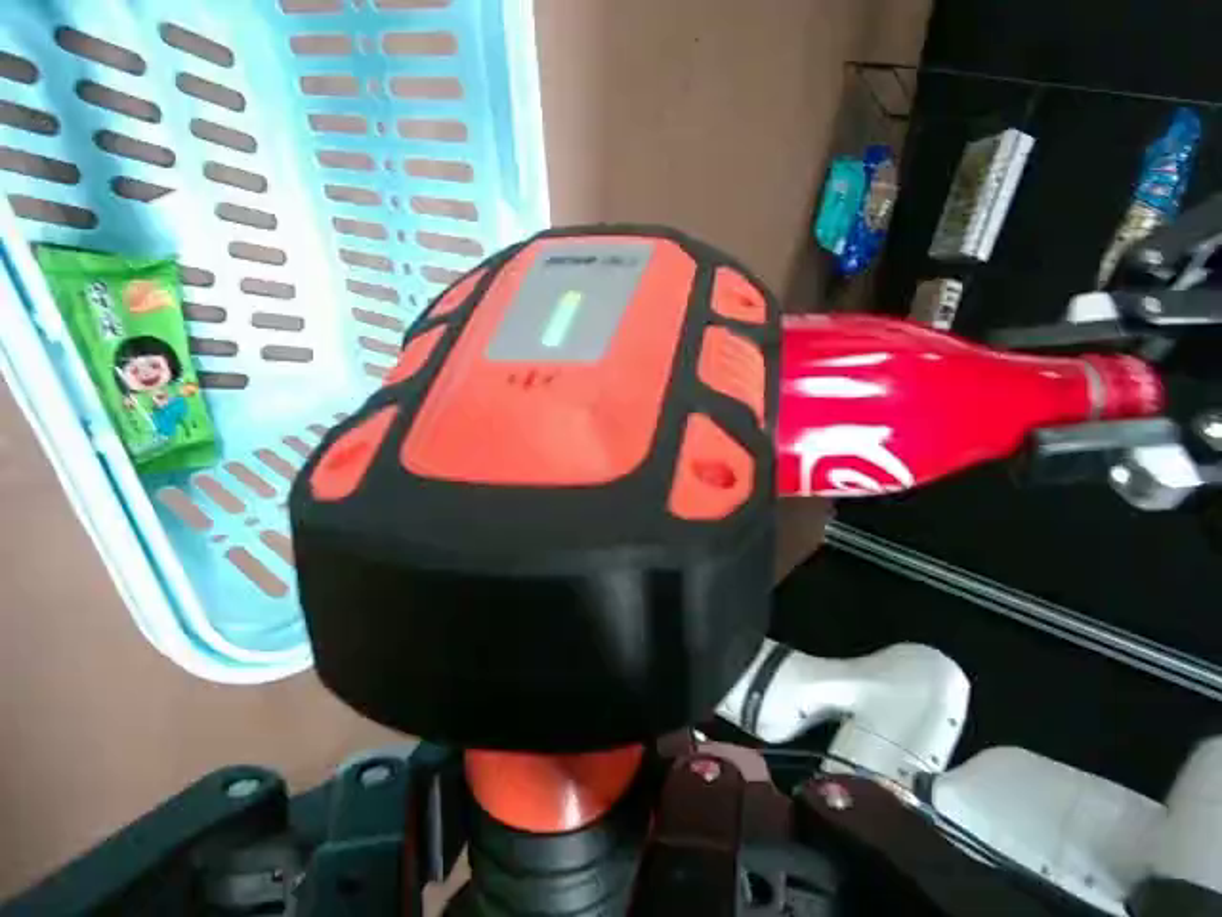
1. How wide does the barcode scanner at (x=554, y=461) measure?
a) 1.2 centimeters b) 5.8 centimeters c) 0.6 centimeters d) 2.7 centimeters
b
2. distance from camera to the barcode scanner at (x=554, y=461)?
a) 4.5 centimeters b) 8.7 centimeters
b
